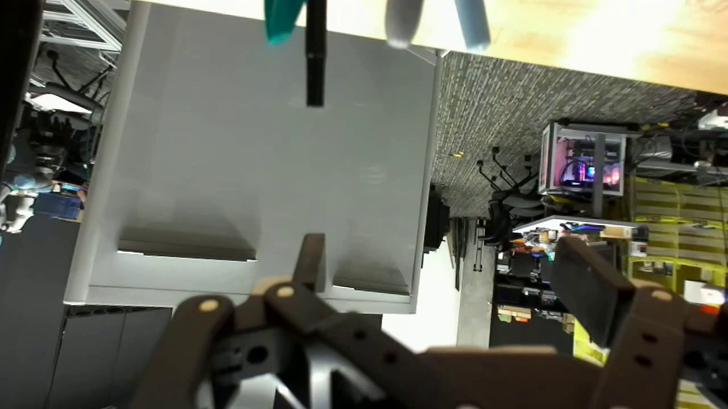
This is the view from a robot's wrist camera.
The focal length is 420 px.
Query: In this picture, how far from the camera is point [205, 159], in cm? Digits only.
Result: 123.7
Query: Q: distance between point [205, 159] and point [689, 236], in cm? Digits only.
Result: 309.5
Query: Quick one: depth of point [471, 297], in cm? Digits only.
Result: 603.7
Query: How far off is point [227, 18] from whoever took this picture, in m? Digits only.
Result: 1.307
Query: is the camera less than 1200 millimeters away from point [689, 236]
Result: no
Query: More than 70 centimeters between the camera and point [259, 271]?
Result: yes
